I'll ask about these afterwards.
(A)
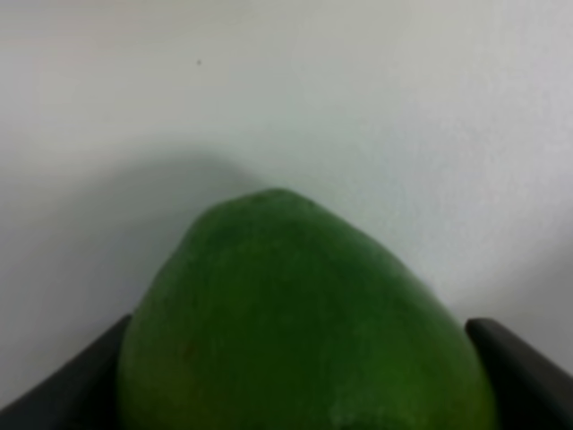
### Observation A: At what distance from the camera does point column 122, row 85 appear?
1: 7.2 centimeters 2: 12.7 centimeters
2

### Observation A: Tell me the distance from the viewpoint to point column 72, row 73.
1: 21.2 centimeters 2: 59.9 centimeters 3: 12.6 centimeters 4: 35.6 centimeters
3

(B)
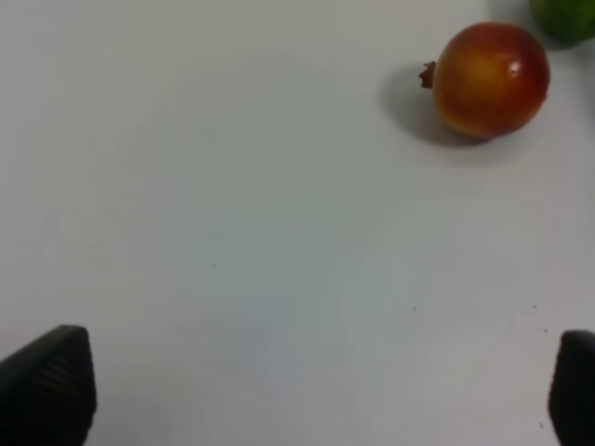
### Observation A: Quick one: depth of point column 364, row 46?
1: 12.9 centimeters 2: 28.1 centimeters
1

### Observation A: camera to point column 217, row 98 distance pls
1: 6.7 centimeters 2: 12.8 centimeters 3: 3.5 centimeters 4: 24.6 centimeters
2

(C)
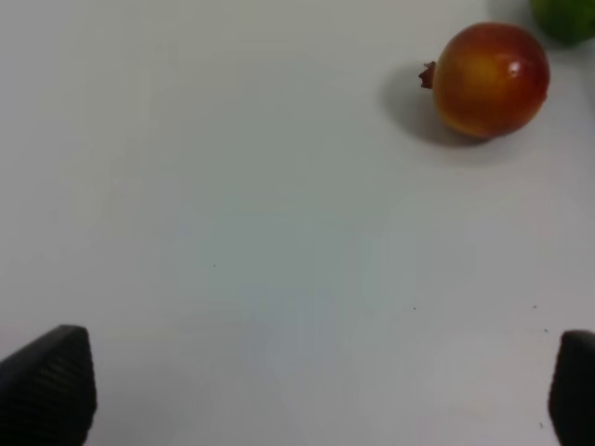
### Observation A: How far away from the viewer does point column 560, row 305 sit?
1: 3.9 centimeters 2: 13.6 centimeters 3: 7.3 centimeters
2

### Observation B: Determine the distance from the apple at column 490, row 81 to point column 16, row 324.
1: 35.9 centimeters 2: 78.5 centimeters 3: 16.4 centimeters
1

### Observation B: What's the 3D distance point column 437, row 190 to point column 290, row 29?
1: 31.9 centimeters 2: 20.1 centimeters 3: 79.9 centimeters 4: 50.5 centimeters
2

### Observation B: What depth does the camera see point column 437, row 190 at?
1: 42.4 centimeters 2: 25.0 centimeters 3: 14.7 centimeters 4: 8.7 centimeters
1

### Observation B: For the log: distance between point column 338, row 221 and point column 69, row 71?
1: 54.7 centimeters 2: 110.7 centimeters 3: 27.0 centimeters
3

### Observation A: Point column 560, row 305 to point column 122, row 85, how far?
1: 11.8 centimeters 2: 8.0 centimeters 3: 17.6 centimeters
1

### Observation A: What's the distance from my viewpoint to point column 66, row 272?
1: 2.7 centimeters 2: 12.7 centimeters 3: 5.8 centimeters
2

